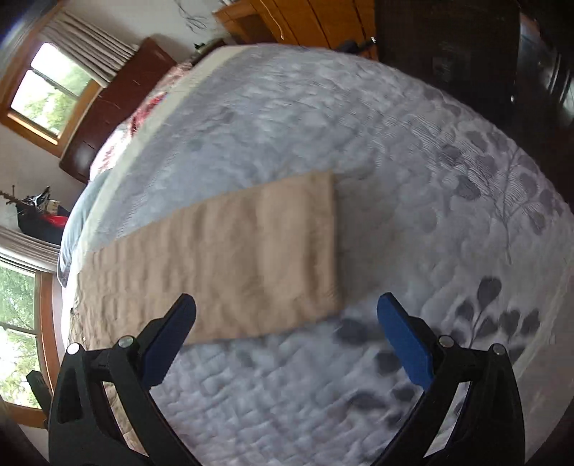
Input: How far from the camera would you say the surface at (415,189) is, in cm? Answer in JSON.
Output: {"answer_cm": 13.6}
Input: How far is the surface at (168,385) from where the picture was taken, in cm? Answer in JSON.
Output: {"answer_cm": 18.0}
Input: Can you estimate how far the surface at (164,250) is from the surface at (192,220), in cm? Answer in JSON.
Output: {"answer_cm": 4.9}
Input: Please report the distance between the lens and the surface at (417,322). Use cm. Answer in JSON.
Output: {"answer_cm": 7.4}
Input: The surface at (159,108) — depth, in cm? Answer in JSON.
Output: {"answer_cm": 41.3}
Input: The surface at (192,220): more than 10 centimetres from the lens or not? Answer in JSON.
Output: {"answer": true}
